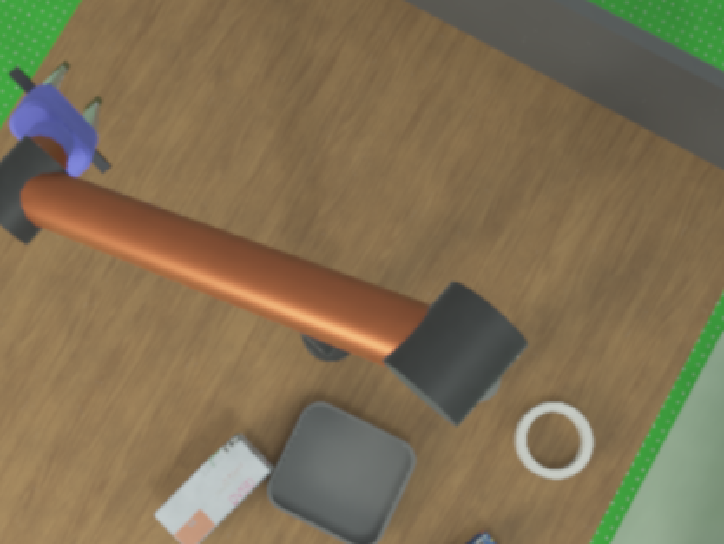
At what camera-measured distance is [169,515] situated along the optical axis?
132.1cm

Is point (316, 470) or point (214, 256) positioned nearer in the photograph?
point (214, 256)

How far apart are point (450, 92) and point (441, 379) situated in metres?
0.936

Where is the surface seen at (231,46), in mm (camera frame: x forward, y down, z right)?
(1495, -320, -185)

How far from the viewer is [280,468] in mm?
1410

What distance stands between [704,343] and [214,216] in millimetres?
1302

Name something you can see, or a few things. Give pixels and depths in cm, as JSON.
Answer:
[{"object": "tray", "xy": [341, 475], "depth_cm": 141.0}]

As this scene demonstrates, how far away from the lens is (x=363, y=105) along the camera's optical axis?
4.871ft

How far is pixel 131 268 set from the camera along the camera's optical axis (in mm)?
1448

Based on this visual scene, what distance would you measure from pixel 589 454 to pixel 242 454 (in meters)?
0.450

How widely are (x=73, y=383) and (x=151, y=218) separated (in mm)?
755

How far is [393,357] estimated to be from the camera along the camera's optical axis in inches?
24.62

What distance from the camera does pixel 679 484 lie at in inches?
80.99

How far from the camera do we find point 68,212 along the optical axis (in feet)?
2.514

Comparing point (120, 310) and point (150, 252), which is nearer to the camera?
point (150, 252)

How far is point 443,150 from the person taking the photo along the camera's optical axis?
147.7 cm

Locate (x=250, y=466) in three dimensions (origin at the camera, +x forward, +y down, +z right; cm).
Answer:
(133.1, 24.4, -14.0)
